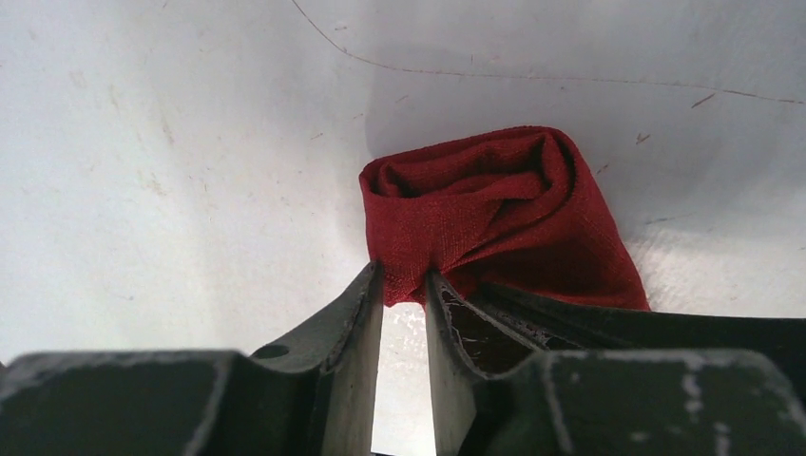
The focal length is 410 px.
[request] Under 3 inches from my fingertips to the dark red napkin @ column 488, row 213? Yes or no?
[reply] Yes.
